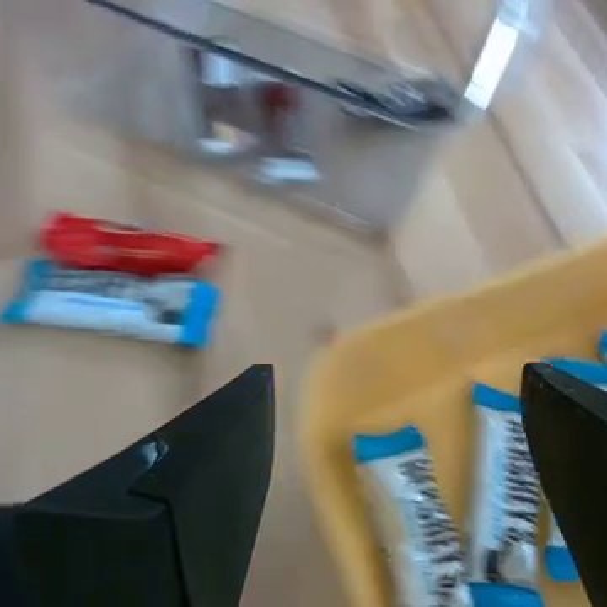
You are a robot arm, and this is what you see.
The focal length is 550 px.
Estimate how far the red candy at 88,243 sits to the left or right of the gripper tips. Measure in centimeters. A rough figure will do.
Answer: left 14 centimeters
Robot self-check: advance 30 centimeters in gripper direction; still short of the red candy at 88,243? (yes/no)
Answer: no
